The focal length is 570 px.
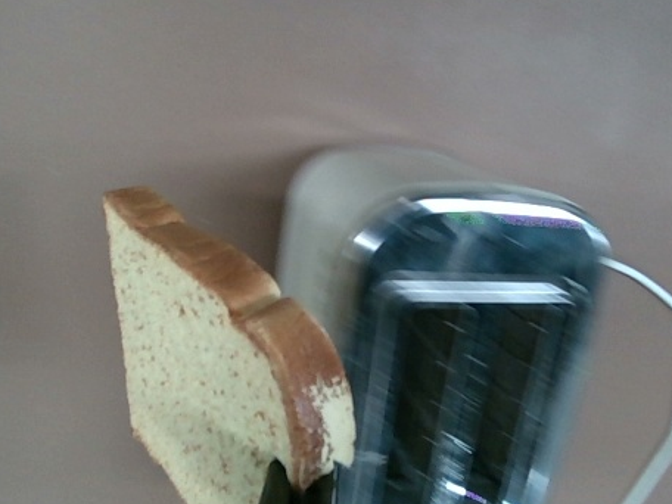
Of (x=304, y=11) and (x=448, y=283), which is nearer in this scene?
(x=448, y=283)

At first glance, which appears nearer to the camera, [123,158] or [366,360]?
[366,360]

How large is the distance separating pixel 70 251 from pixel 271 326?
310mm

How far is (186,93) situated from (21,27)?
0.103 metres

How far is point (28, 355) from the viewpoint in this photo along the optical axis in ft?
1.364

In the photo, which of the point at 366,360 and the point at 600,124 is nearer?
the point at 366,360

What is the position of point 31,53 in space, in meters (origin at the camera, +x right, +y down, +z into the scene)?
(-0.191, -0.124, 0.365)

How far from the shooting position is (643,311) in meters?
0.561

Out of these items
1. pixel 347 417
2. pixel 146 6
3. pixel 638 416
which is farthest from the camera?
pixel 638 416

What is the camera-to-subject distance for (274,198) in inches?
17.00

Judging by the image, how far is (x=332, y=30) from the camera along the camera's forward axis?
16.09 inches

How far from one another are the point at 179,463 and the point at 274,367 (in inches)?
3.44

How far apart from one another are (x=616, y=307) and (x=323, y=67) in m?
0.365

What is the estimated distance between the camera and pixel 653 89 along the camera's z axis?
1.606 ft

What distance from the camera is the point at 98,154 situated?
39.1 cm

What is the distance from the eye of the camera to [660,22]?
474mm

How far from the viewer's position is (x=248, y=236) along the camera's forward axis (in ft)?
1.425

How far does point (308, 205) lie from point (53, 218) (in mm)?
179

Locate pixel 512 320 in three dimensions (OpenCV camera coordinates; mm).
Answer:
(104, 41, 335)

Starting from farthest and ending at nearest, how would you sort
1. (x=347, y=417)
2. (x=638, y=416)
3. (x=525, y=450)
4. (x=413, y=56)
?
(x=638, y=416)
(x=413, y=56)
(x=525, y=450)
(x=347, y=417)

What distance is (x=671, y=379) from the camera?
60.0 centimetres

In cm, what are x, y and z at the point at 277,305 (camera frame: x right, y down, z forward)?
(-1.6, 1.5, 15.3)

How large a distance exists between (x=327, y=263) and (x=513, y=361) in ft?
0.432
